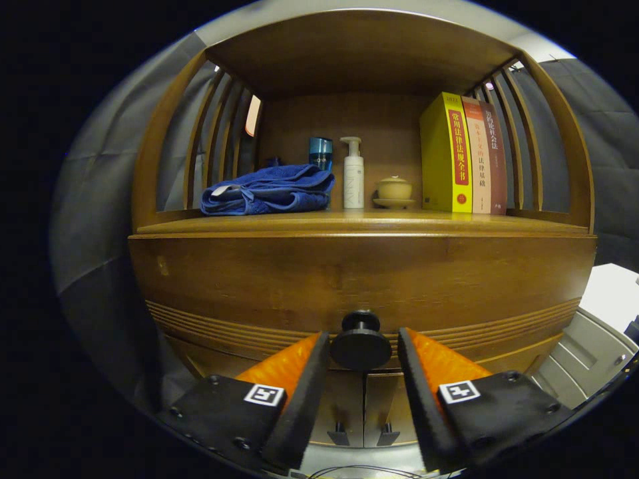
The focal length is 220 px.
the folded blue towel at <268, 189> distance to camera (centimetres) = 26.6
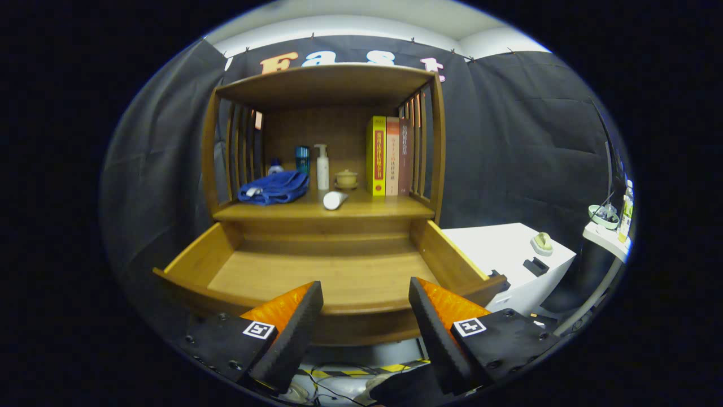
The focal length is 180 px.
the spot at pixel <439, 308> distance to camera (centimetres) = 9.2
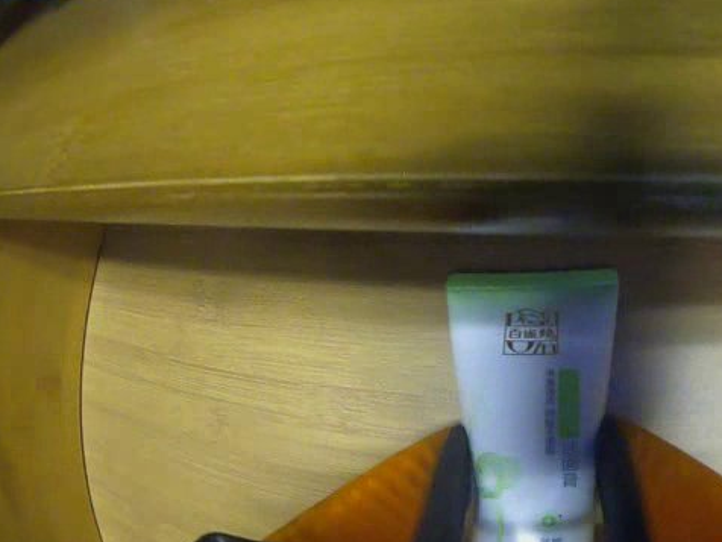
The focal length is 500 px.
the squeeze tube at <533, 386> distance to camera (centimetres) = 12.0
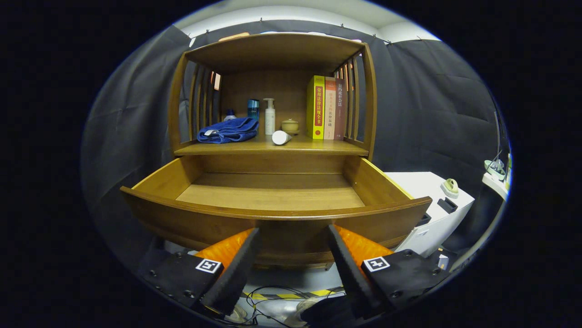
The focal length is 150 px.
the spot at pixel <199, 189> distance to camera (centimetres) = 37.8
